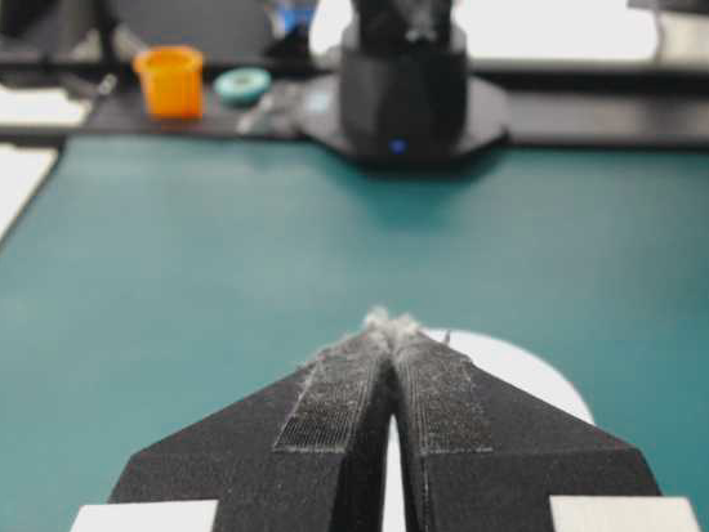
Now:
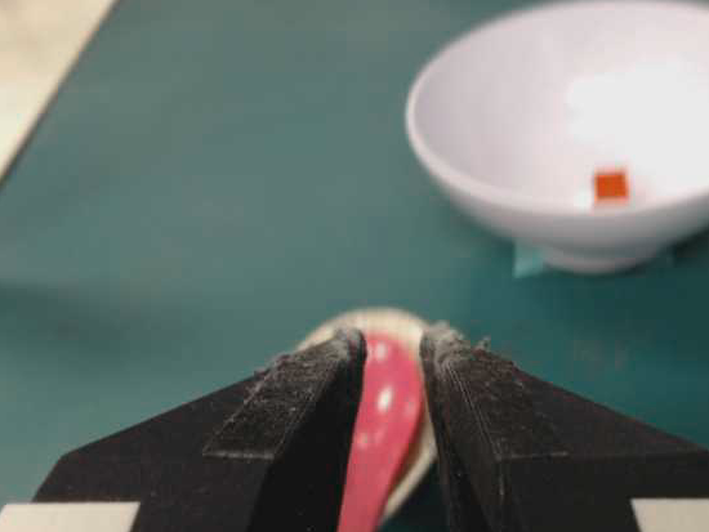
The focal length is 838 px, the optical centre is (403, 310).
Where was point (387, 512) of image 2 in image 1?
out of view
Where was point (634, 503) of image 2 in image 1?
on the gripper
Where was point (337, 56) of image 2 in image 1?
[230, 301]
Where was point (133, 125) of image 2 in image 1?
[30, 347]
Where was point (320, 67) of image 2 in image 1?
[214, 311]
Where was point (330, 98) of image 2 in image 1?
[220, 348]
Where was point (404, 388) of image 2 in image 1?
out of view
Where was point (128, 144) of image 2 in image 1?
[23, 369]
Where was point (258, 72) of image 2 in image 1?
[156, 306]
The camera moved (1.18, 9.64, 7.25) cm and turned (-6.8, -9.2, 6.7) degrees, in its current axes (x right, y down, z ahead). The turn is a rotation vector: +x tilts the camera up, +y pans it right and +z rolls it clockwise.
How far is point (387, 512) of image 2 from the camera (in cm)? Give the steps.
Match in image 1: out of view, so can't triangulate
Depth: about 26.4 cm
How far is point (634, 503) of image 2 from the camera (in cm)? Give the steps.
Match in image 1: it moves with the camera, so can't triangulate
Depth: about 8.1 cm
